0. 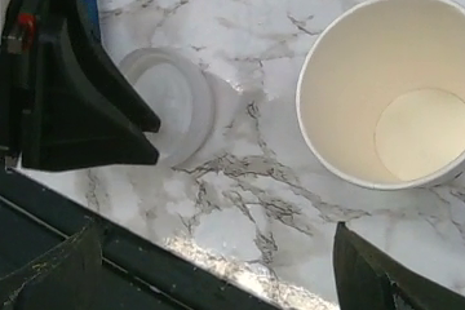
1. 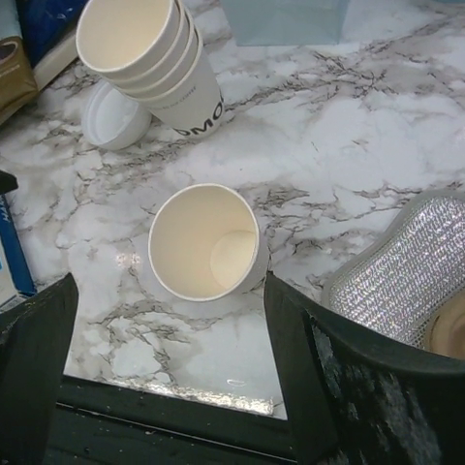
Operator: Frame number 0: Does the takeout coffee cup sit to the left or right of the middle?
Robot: Right.
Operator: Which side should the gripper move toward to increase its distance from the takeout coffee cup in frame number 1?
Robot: Right.
